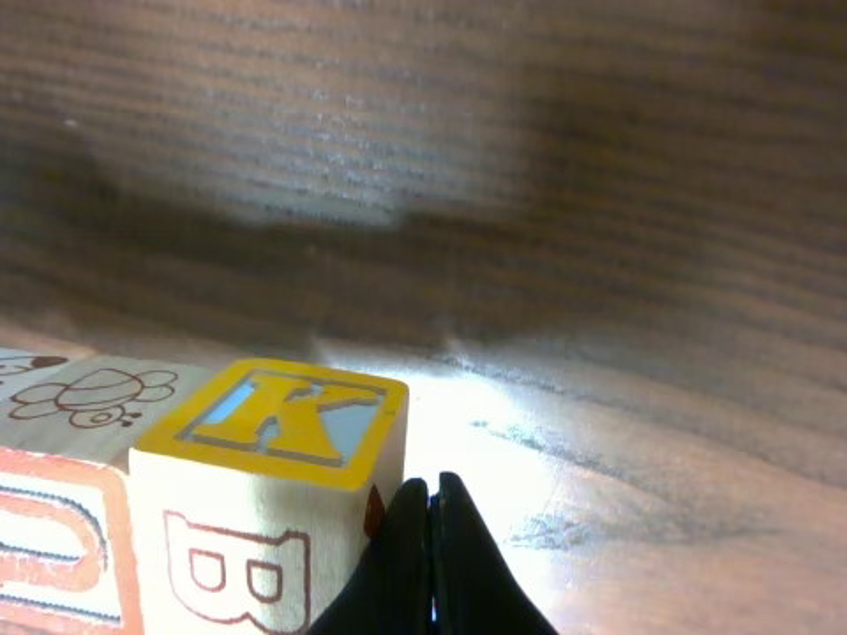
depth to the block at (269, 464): 3 inches
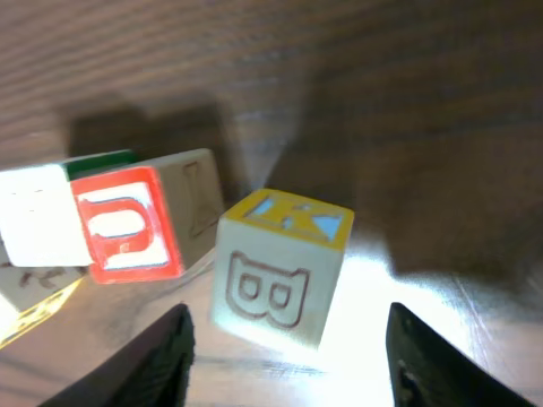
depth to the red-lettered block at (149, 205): 4 inches
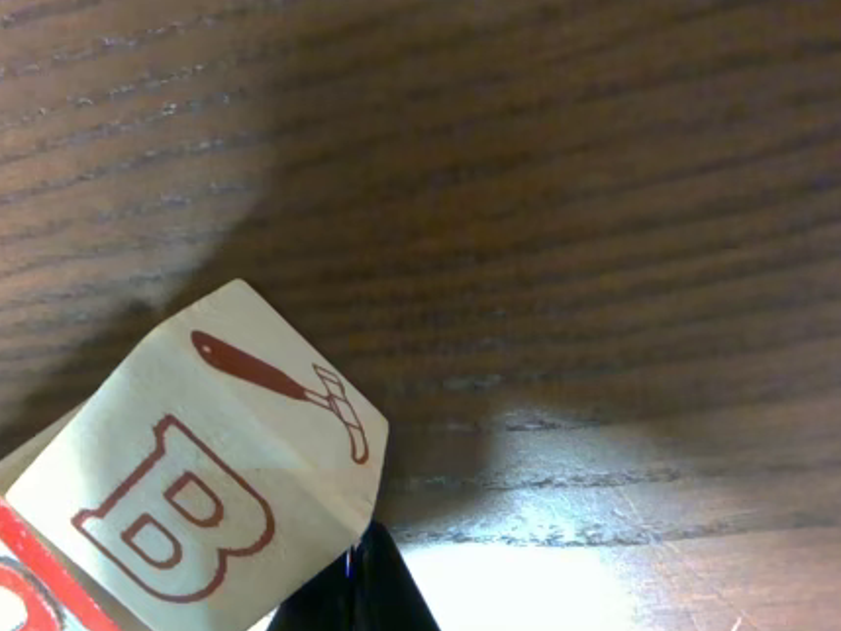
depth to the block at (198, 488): 3 inches
